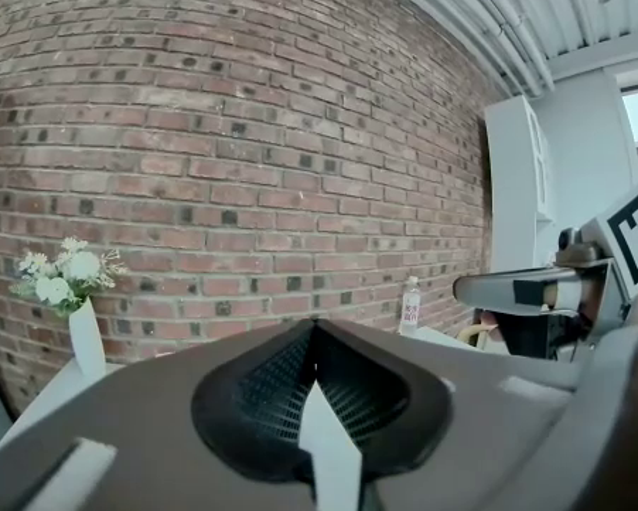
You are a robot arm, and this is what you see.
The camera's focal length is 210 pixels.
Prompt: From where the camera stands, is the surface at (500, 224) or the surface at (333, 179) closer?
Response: the surface at (333, 179)

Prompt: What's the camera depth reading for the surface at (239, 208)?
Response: 20.4in

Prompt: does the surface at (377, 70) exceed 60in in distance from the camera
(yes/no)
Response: no

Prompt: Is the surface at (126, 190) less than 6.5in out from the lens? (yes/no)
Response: no

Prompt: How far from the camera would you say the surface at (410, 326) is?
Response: 30.4in

